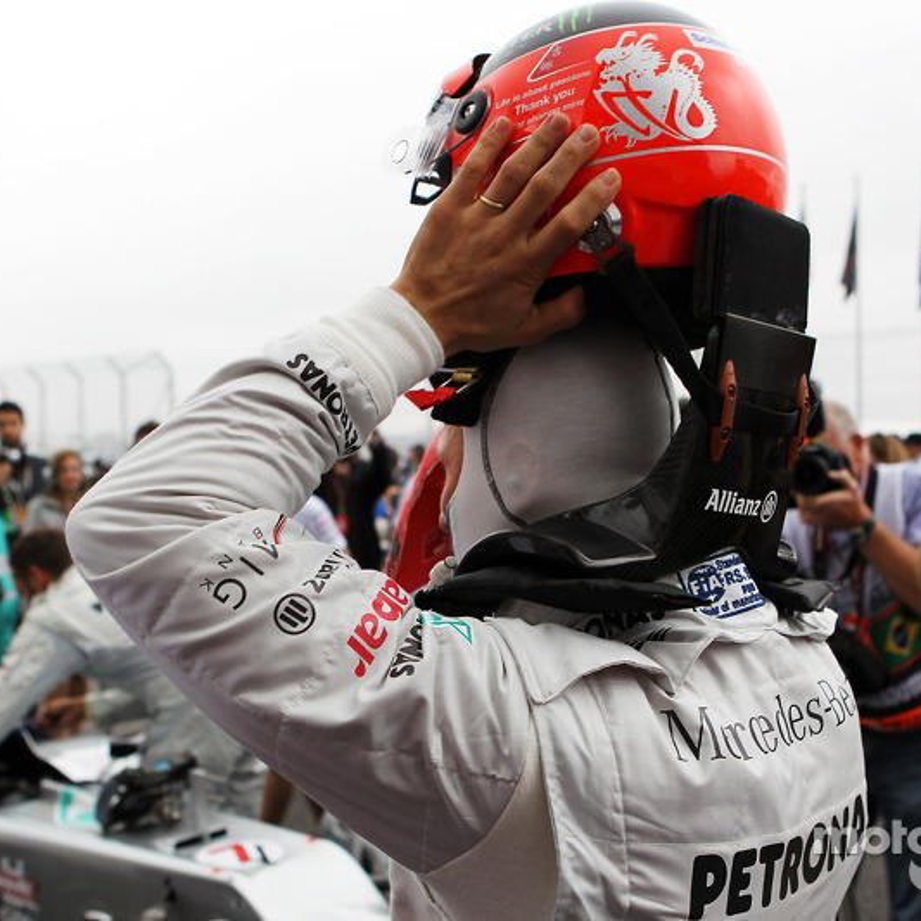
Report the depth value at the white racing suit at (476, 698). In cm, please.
The white racing suit at (476, 698) sits about 111.1 cm away.
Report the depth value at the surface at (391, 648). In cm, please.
The surface at (391, 648) sits about 111.9 cm away.
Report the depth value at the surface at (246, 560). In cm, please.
The surface at (246, 560) sits about 111.0 cm away.
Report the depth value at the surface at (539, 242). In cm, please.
The surface at (539, 242) sits about 119.7 cm away.
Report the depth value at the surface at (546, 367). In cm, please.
The surface at (546, 367) sits about 126.8 cm away.
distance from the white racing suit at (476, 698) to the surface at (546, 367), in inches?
I get 13.1 in.
